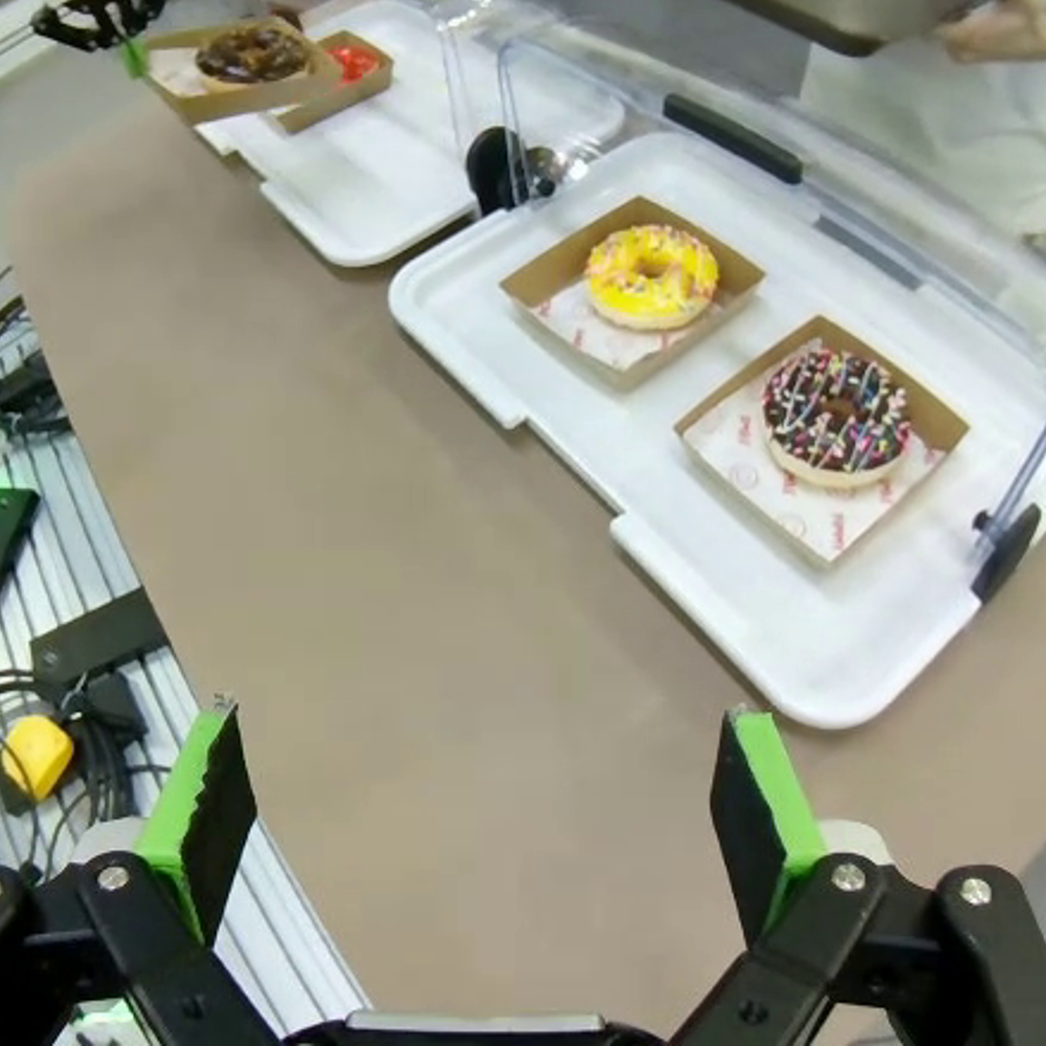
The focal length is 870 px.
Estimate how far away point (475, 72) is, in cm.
66.5
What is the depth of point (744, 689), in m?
0.44
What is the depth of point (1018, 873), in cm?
34.8
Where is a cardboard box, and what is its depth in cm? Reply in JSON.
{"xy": [546, 284], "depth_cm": 62.0}
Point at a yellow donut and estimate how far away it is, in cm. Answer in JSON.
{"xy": [654, 277], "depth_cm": 58.8}
